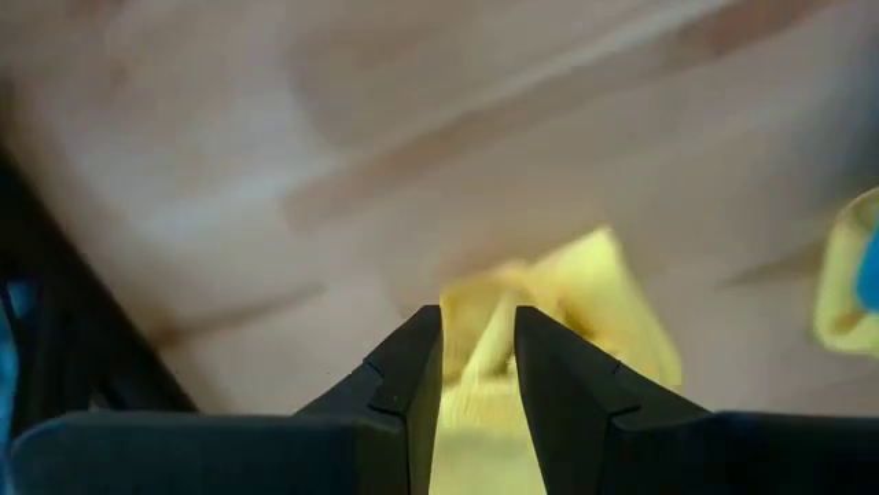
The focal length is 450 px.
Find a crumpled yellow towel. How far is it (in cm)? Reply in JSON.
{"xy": [577, 310], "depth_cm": 16.4}
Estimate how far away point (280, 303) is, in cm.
17.5
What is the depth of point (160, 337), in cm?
18.1
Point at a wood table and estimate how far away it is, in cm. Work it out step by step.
Position in the image: (275, 124)
Opposite edges: (50, 206), (837, 206)
Size in pixels = 837 - 50 = 787 px
True size ≈ 28.6 cm
Distance = focal length × true size / size in pixels = 450 × 28.6 / 787 = 16.4 cm
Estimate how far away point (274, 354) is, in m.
0.183
